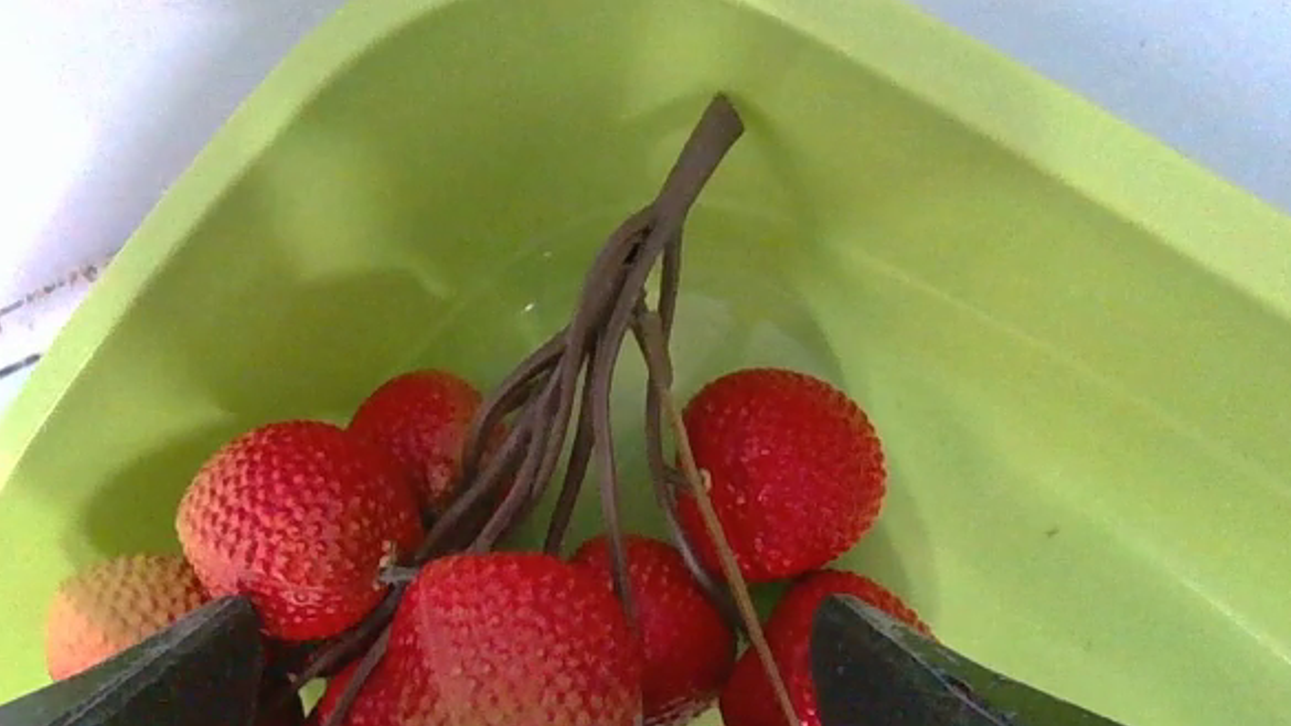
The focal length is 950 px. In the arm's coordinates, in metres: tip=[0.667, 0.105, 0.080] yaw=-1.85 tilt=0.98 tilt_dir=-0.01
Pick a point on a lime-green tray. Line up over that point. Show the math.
Lime-green tray: pixel (1139, 349)
Going straight down, the gripper lands at: (534, 616)
Gap right in the picture ≈ 0.084 m
Gap up in the picture ≈ 0.036 m
Picture right, in the arm's axes = (cos(yaw), sin(yaw)) = (cos(-1.85), sin(-1.85)) = (-0.276, -0.961)
Picture up, in the arm's axes = (-sin(yaw), cos(yaw)) = (0.961, -0.276)
Move = gap right · picture right + gap up · picture up = 0.084 · (-0.276, -0.961) + 0.036 · (0.961, -0.276) = (0.011, -0.091) m
New position = tip + move = (0.667, 0.105) + (0.011, -0.091) = (0.678, 0.014) m
Length of the move = √(0.011² + (-0.091)²) = 0.092 m
Lined up already (within 0.02 m)? 0.092 ≥ 0.02, so no
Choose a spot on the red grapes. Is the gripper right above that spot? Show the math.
Red grapes: pixel (299, 524)
Going straight down, the gripper lands at: (534, 616)
Gap right in the picture ≈ -0.032 m
Gap up in the picture ≈ 0.014 m
Picture right, in the arm's axes = (cos(yaw), sin(yaw)) = (cos(-1.85), sin(-1.85)) = (-0.276, -0.961)
Picture up, in the arm's axes = (-sin(yaw), cos(yaw)) = (0.961, -0.276)
Move = gap right · picture right + gap up · picture up = -0.032 · (-0.276, -0.961) + 0.014 · (0.961, -0.276) = (0.022, 0.027) m
New position = tip + move = (0.667, 0.105) + (0.022, 0.027) = (0.689, 0.132) m
Length of the move = √(0.022² + 0.027²) = 0.035 m
Lined up (within 0.02 m)? 0.035 ≥ 0.02, so no
